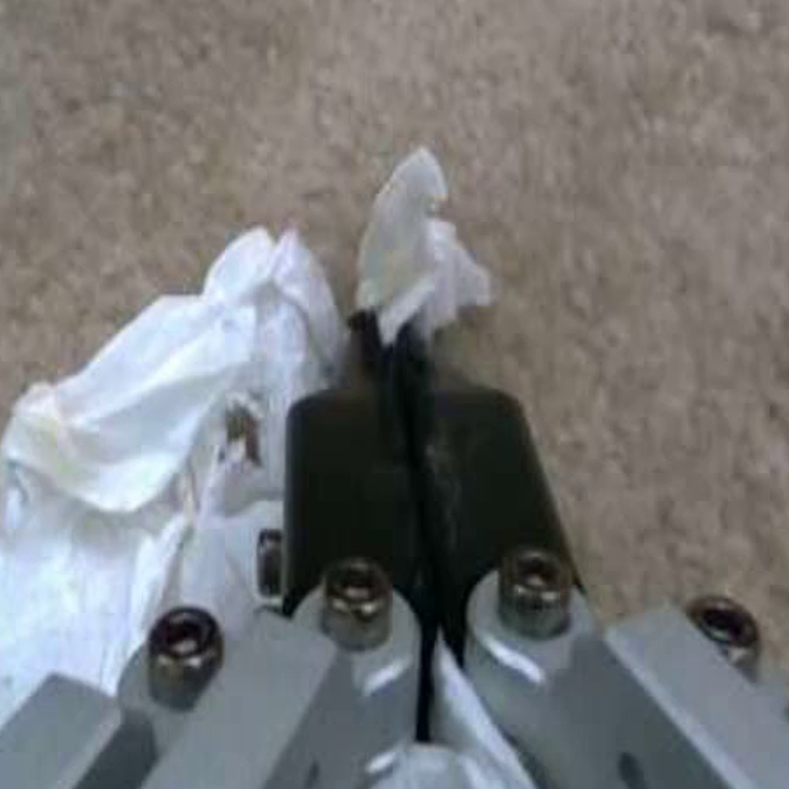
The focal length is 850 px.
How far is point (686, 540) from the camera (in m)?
0.111
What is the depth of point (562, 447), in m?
0.118
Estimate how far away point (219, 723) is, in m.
0.074
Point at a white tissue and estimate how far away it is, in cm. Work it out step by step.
Location: (416, 273)
Edge pixels: (358, 270), (454, 227)
Span in the image = sqrt((454 - 358)**2 + (270 - 227)**2) = 105 px
True span ~ 1.5 cm
Depth = focal length * true span / span in the image = 850 * 1.5 / 105 = 12.1 cm
